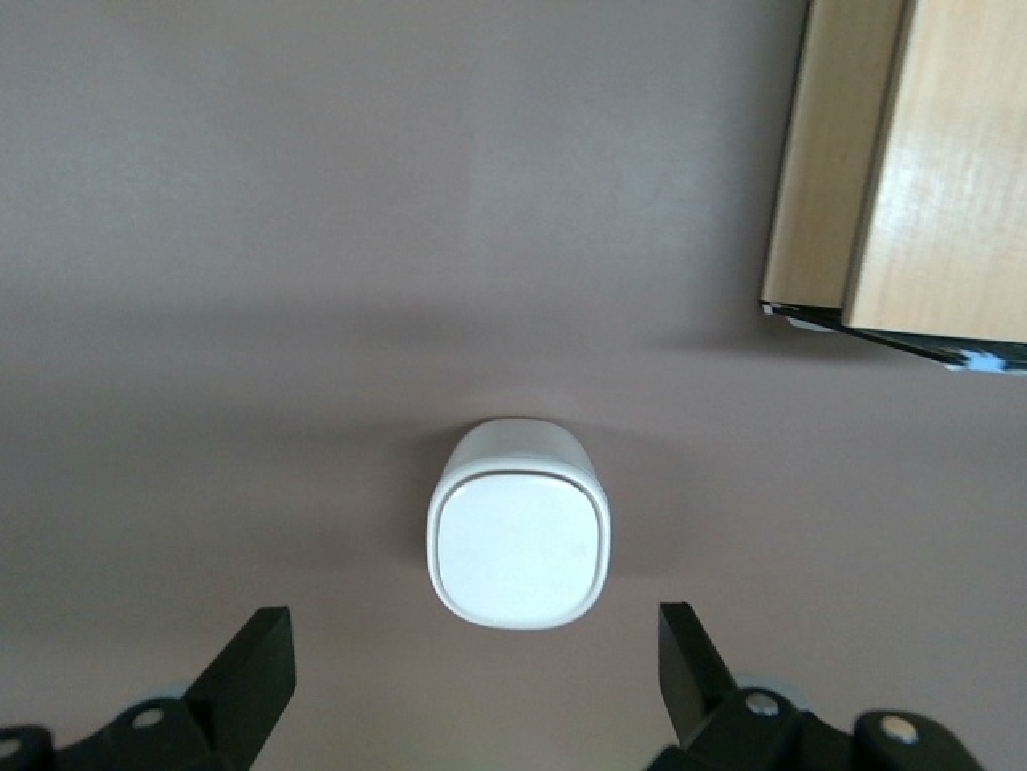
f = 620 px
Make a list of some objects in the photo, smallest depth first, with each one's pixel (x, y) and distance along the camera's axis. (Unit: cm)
1. light wooden box: [902, 204]; 36.2 cm
2. white plastic container: [519, 524]; 44.0 cm

